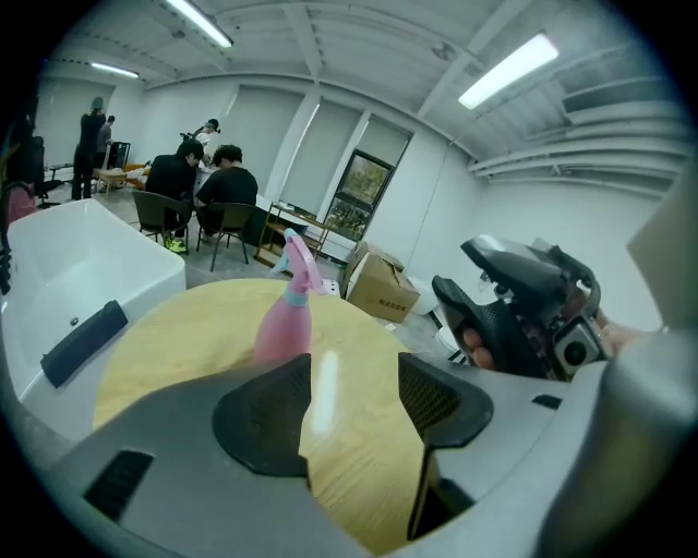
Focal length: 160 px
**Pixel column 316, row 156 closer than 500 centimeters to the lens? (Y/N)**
Y

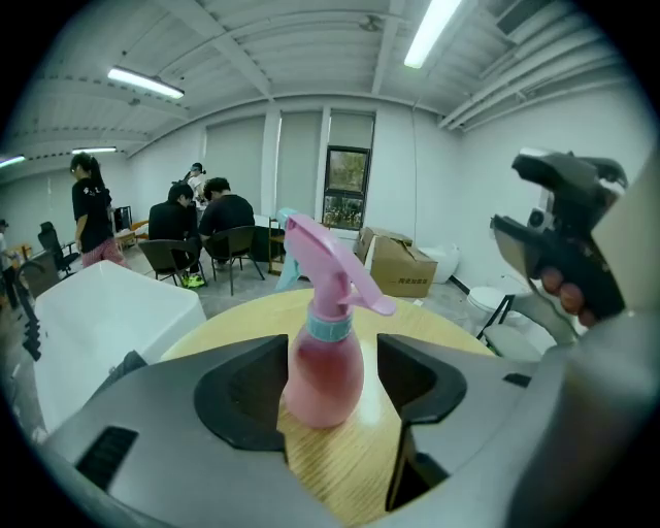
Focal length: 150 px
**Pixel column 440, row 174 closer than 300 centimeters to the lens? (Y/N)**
Y

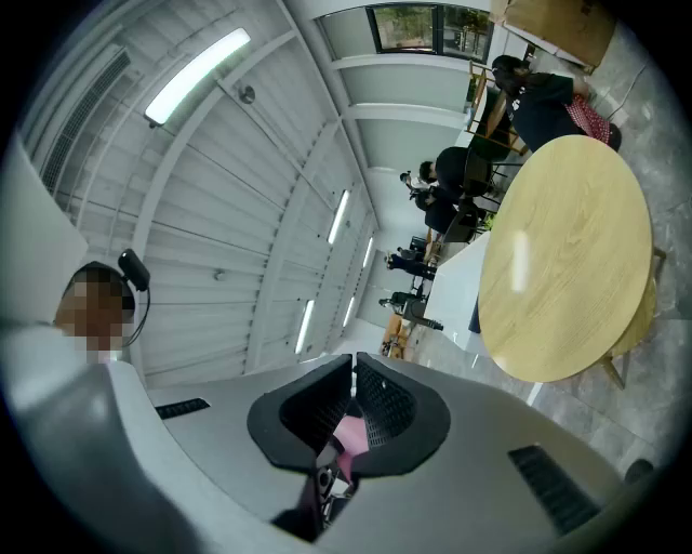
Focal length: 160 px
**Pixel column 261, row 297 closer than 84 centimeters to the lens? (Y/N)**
N

